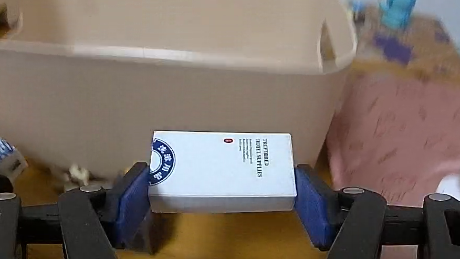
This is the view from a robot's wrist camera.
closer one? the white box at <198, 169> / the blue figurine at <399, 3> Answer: white box
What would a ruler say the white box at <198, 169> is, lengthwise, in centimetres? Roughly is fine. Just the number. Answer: 5
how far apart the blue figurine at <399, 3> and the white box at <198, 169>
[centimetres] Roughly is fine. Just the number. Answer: 48
